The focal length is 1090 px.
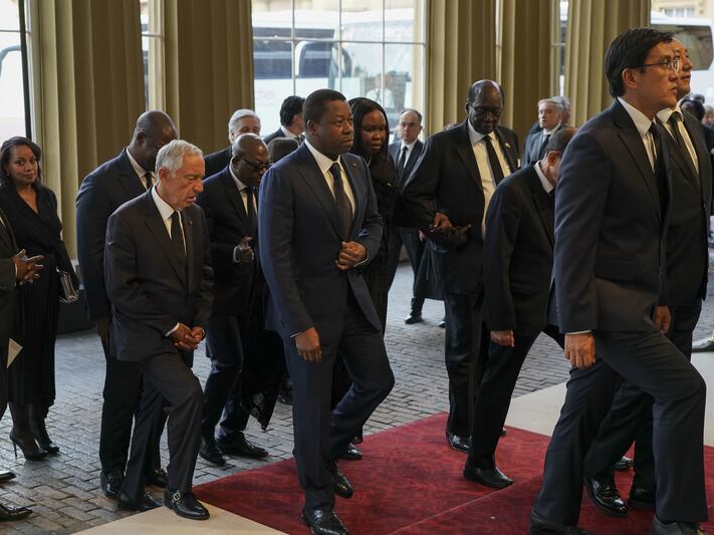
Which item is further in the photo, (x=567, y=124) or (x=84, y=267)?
(x=567, y=124)

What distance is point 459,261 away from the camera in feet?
18.5

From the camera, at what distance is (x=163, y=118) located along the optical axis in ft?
16.9

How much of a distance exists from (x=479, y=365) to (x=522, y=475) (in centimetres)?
59

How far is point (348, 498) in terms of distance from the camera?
509 centimetres

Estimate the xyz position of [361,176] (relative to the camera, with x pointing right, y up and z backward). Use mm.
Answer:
(18, 404, -4832)

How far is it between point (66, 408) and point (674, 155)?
4105mm

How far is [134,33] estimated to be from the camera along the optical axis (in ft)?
30.9

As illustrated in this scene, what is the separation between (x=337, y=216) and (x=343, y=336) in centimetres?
53

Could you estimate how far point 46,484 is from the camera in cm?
536

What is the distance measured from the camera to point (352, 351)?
471 centimetres

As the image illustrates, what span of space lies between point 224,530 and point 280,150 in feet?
6.76

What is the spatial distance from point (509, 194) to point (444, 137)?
0.87m

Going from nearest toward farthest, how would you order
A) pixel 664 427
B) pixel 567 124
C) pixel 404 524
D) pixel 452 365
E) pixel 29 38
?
1. pixel 664 427
2. pixel 404 524
3. pixel 452 365
4. pixel 29 38
5. pixel 567 124

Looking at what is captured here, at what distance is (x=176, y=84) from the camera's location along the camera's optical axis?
33.0ft

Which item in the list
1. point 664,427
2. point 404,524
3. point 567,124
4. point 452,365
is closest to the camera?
point 664,427

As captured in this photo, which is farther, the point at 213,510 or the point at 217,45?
the point at 217,45

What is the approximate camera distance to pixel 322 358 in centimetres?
455

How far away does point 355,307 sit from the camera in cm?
468

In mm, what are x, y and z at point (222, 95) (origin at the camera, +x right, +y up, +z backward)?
(-1272, 1624, -10345)

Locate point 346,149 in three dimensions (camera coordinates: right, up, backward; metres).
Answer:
(-0.04, 0.50, -4.62)

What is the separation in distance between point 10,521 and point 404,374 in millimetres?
3396

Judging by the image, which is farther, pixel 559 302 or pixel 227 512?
pixel 227 512
